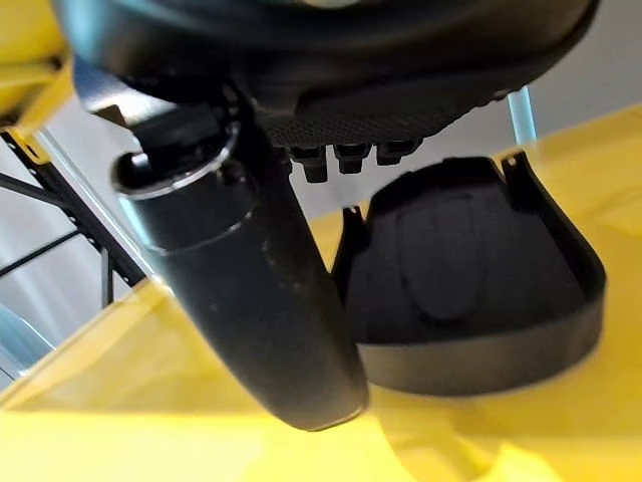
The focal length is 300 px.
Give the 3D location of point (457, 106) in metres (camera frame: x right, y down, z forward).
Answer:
(0.028, -0.029, 0.061)

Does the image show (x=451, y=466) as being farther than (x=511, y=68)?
Yes

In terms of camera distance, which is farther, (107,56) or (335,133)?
(335,133)

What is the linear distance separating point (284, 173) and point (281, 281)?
2.3 cm

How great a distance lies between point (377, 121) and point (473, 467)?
13.8 centimetres

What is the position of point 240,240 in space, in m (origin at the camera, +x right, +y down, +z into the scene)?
(-0.015, -0.002, 0.057)

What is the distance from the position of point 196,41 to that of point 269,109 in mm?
16

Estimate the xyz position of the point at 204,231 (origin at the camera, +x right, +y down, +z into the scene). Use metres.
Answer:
(-0.021, -0.004, 0.055)

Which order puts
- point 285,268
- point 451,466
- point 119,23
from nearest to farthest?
point 119,23, point 285,268, point 451,466

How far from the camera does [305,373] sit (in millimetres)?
74

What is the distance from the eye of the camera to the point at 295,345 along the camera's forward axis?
70mm

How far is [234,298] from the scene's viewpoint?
6.1 cm

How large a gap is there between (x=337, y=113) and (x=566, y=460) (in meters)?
0.147

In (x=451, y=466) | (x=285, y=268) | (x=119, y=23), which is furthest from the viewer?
(x=451, y=466)

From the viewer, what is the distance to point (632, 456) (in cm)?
10.4

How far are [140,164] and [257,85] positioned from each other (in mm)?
27

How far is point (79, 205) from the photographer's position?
2.314 feet

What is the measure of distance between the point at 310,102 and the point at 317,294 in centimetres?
4.0

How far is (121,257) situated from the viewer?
2.395 feet

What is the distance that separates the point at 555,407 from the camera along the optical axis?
0.128 meters

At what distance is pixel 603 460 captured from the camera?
0.107 m

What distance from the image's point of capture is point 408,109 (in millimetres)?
62
